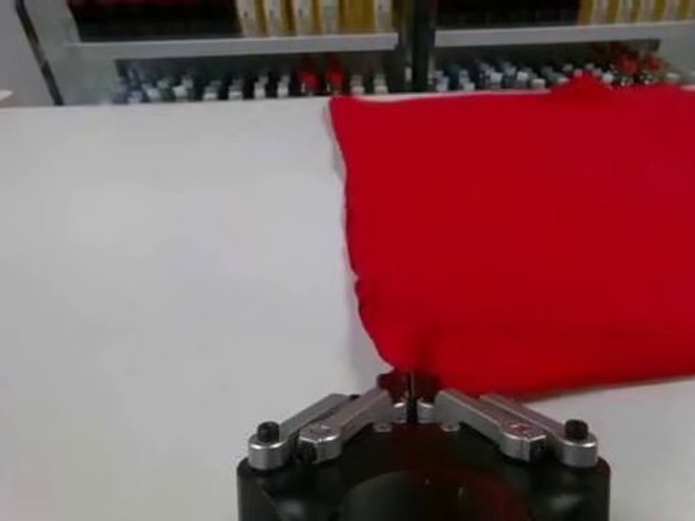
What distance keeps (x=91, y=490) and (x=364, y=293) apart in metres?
0.176

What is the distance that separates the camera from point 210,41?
1.265 metres

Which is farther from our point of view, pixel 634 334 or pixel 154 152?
pixel 154 152

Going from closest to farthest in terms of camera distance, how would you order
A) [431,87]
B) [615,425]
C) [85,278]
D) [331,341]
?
[615,425] → [331,341] → [85,278] → [431,87]

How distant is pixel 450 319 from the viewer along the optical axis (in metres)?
0.279

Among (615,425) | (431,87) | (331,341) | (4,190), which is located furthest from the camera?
(431,87)

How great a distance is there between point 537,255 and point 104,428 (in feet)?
0.945

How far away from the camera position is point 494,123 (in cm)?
52.0

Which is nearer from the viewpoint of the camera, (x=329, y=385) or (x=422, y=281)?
(x=329, y=385)

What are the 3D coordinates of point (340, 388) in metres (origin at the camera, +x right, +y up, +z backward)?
(-0.003, -0.070, -0.253)

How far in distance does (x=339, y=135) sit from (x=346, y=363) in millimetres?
311

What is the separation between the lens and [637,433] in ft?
0.721

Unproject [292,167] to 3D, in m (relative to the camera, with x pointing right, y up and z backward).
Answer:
(-0.053, 0.091, -0.466)

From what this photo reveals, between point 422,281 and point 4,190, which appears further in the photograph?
point 4,190

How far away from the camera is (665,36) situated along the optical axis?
1.301m

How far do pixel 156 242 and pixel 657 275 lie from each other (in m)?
0.368

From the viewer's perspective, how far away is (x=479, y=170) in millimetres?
437

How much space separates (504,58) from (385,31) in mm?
482

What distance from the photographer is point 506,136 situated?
1.621 ft

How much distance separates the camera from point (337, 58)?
4.969ft

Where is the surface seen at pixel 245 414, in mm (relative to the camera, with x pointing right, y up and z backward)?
(-52, -79, -244)

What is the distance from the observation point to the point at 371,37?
1281 mm

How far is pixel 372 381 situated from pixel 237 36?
127.1 centimetres
